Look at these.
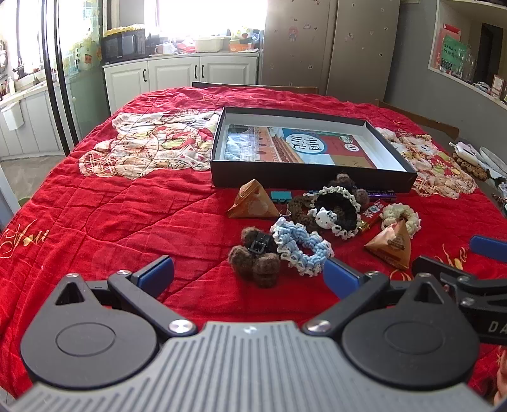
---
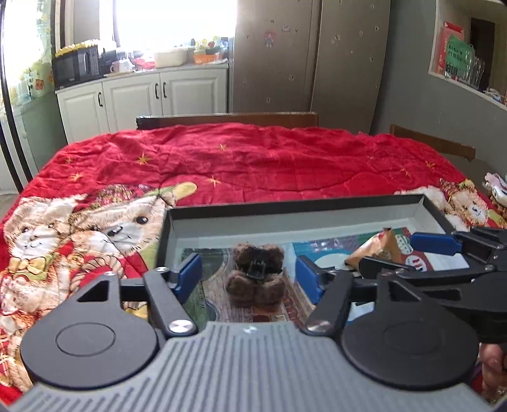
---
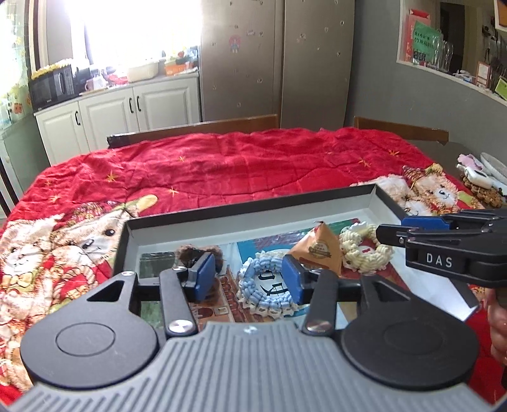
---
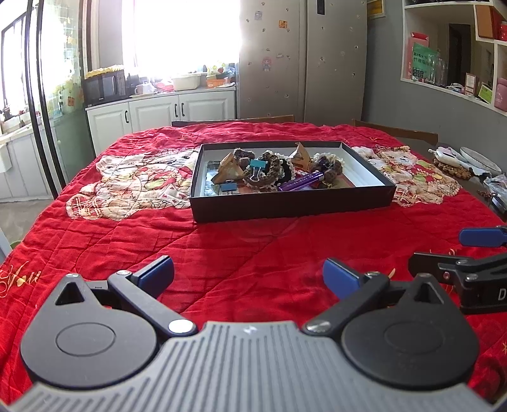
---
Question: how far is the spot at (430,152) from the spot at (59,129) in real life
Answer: They're about 2.45 meters apart.

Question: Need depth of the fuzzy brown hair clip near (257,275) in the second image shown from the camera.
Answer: Its depth is about 0.16 meters.

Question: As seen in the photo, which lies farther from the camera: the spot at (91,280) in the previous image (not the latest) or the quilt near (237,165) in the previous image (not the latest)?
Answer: Probably the quilt near (237,165) in the previous image (not the latest).

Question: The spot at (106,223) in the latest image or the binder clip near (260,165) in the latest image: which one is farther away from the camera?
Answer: The binder clip near (260,165) in the latest image is the farther one.

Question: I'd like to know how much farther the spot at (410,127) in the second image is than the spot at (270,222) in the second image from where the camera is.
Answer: by 0.84 meters

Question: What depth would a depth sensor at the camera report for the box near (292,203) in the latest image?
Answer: It's 0.32 meters away.

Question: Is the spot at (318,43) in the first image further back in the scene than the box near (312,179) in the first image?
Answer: Yes

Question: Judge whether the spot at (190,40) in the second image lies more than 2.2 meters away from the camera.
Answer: No

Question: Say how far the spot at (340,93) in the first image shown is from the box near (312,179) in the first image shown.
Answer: That's roughly 1.41 meters.

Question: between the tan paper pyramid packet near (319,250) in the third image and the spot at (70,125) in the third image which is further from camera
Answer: Farther: the spot at (70,125) in the third image

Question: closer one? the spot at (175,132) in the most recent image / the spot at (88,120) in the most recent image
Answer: That would be the spot at (175,132) in the most recent image.

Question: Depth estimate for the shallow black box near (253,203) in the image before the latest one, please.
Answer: It's about 0.26 meters away.

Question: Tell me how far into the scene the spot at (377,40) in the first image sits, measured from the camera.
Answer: It's about 1.14 meters away.

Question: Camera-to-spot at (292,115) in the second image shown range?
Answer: Close to 0.54 meters.

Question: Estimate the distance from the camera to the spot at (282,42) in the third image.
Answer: Close to 1.06 meters.

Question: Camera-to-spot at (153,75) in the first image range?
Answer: Depth: 1.63 meters.

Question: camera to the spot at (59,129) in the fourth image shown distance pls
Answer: About 1.46 meters.

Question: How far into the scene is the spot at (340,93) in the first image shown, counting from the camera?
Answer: The spot at (340,93) in the first image shown sits about 1.41 meters away.

